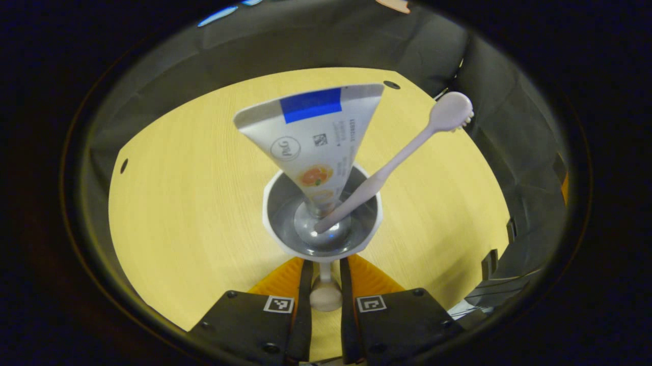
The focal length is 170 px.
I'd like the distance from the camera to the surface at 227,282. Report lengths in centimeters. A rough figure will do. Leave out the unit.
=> 18
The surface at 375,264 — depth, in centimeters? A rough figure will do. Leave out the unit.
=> 22
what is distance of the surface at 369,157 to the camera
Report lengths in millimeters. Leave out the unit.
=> 282
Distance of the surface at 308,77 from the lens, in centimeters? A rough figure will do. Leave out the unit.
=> 36
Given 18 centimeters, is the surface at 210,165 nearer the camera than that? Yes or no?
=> No
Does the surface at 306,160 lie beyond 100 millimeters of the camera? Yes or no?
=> No
